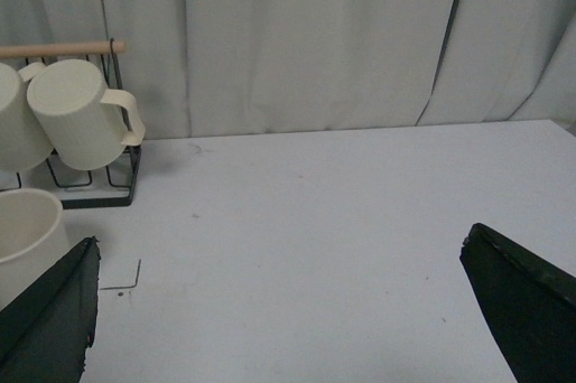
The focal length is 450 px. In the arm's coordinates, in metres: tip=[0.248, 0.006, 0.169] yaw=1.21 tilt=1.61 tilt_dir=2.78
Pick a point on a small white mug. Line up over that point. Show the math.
Small white mug: at (8, 237)
Where the gripper would land: below the picture
Error right in the picture ~ -0.221 m
Error up in the picture ~ 0.249 m
Picture right, in the arm's axes = (cos(yaw), sin(yaw)) = (cos(1.21), sin(1.21)) = (0.353, 0.936)
Picture up, in the arm's axes = (-sin(yaw), cos(yaw)) = (-0.936, 0.353)
Move = error right * picture right + error up * picture up = -0.221 * (0.353, 0.936) + 0.249 * (-0.936, 0.353) = (-0.311, -0.119) m
Goal = tip + move = (0.248, 0.006) + (-0.311, -0.119) = (-0.063, -0.113) m
Length of the move = sqrt((-0.311)**2 + (-0.119)**2) = 0.333 m
Lined up before the move (within 0.02 m)? 0.333 >= 0.02, so no
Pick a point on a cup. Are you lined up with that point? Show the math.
Cup: at (77, 111)
Where the gripper would land: below the picture
Error right in the picture ~ -0.152 m
Error up in the picture ~ 0.305 m
Picture right, in the arm's axes = (cos(yaw), sin(yaw)) = (cos(1.21), sin(1.21)) = (0.353, 0.936)
Picture up, in the arm's axes = (-sin(yaw), cos(yaw)) = (-0.936, 0.353)
Move = error right * picture right + error up * picture up = -0.152 * (0.353, 0.936) + 0.305 * (-0.936, 0.353) = (-0.339, -0.035) m
Goal = tip + move = (0.248, 0.006) + (-0.339, -0.035) = (-0.091, -0.029) m
Length of the move = sqrt((-0.339)**2 + (-0.035)**2) = 0.341 m
Lined up (within 0.02 m)? 0.341 >= 0.02, so no
